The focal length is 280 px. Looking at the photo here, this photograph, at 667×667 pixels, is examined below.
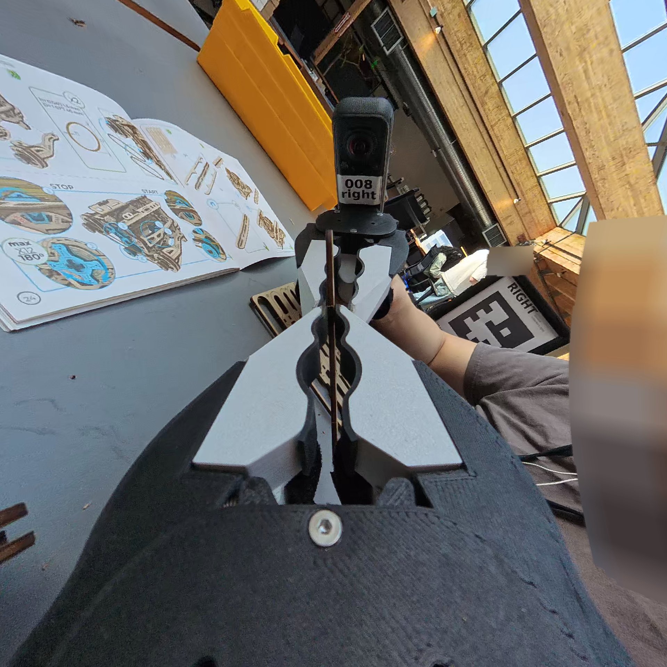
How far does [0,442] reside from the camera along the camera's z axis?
0.090 metres

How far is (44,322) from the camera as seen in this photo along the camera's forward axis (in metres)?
0.115

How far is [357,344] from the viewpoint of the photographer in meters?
0.104

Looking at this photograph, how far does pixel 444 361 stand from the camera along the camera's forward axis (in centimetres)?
49.8

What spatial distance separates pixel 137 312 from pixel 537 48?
4.794m

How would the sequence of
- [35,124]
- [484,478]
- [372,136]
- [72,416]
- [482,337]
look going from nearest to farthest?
[484,478]
[72,416]
[35,124]
[372,136]
[482,337]

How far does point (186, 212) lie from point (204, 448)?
19.9 centimetres

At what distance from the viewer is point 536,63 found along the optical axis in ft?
15.183

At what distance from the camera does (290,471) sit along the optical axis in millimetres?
72

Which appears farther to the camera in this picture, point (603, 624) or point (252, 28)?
point (252, 28)

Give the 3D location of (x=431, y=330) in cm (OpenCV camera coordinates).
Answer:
(17.5, -0.5, 49.7)

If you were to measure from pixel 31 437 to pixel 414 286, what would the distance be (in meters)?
4.647

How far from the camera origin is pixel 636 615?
0.695ft

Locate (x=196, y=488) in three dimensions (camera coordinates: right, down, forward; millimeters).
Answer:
(-30, 33, 60)

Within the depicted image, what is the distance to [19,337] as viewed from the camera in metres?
0.106

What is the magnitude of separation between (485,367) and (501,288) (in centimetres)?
38.7

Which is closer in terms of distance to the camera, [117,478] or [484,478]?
[484,478]

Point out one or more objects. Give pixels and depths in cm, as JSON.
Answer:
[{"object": "open instruction booklet", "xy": [119, 202], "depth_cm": 16.7}]
